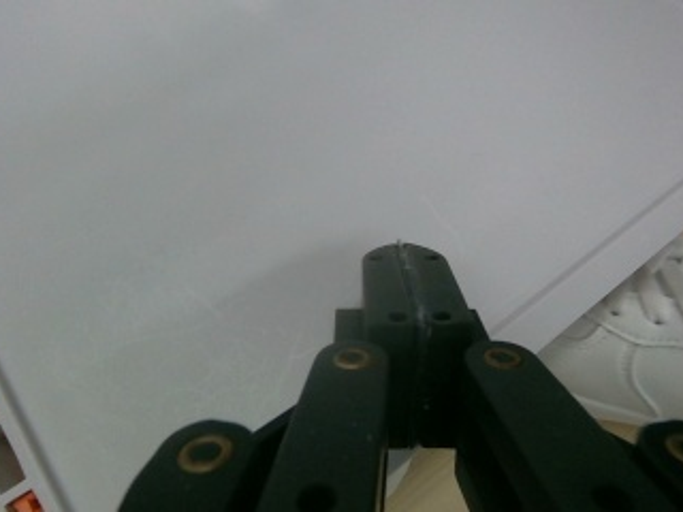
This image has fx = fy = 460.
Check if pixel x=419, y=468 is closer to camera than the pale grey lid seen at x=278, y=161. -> no
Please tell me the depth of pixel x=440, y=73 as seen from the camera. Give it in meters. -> It's about 0.142 meters away.
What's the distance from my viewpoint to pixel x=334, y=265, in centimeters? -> 12.3 centimeters.
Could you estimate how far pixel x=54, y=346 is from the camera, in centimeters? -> I'd say 11.1 centimeters.
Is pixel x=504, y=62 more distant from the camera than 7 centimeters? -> yes
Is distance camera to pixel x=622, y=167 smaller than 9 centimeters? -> no
